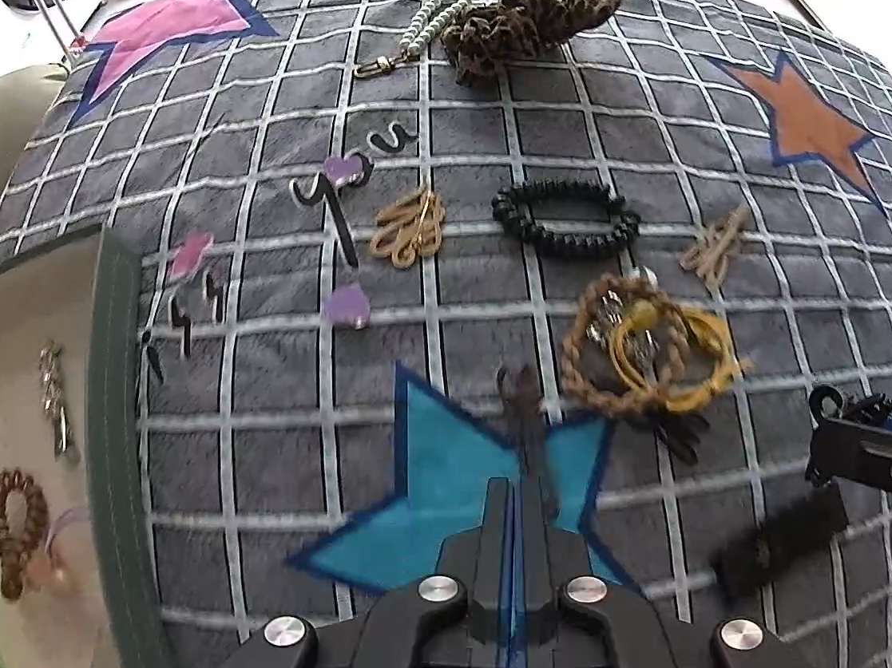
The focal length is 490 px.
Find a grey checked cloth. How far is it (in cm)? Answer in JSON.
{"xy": [264, 436], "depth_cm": 17.2}
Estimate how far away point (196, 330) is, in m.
0.179
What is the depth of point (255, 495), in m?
0.165
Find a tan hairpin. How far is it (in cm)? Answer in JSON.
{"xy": [406, 235], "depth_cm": 20.3}
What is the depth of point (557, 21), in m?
0.214
